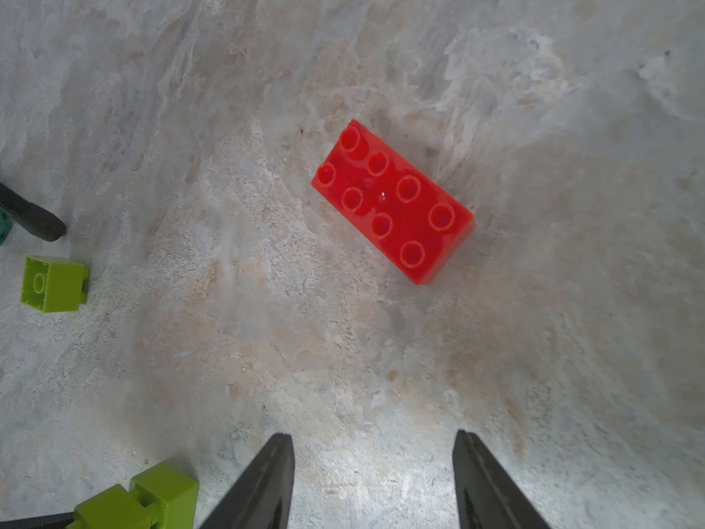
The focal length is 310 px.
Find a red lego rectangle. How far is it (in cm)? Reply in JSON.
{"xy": [414, 221], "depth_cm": 11.9}
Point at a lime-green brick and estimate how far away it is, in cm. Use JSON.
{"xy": [54, 291], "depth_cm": 20.8}
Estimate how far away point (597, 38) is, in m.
0.115
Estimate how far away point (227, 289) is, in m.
0.177
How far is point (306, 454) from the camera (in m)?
0.154
